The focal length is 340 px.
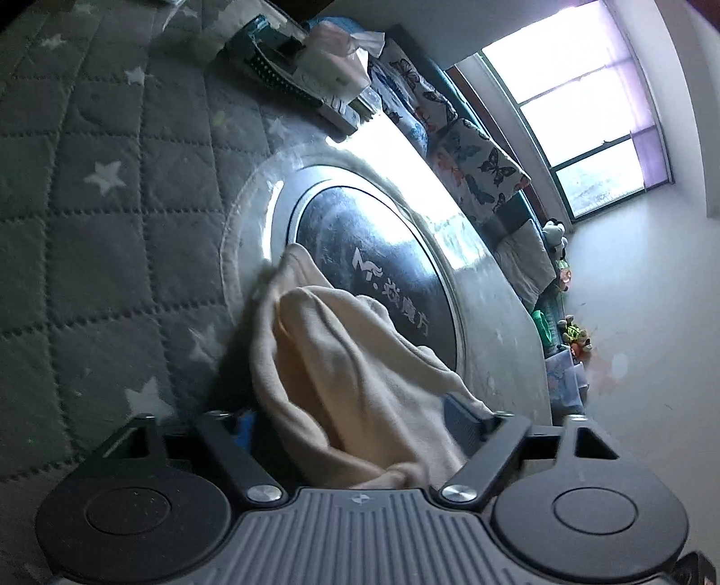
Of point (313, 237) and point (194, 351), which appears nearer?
point (194, 351)

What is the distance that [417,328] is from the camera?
322 mm

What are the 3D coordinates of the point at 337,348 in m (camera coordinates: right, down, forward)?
(-0.012, 0.016, 0.162)

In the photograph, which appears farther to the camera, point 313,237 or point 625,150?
point 625,150

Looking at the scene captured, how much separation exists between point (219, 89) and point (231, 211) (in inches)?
4.99

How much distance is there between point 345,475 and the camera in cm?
13.5

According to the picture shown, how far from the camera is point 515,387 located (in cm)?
50.4

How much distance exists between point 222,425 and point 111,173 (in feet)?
0.480

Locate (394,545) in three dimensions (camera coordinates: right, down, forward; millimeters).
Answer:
(5, 40, 48)

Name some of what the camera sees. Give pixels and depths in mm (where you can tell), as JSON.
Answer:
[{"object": "grey quilted star cover", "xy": [90, 203], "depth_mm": 116}, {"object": "black round disc", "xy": [374, 275], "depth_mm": 294}, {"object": "cream garment", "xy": [356, 383], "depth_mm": 160}, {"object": "teal basket", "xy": [270, 59]}, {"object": "window", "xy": [585, 99]}]

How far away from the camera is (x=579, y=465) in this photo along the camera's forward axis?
61 mm

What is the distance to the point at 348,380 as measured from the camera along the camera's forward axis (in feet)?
0.523

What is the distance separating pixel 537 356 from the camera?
716 millimetres

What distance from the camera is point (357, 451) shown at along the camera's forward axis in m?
0.155

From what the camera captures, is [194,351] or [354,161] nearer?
[194,351]

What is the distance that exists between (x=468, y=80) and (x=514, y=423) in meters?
2.760

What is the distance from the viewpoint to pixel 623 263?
2268 mm

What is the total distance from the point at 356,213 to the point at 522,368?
45.5cm
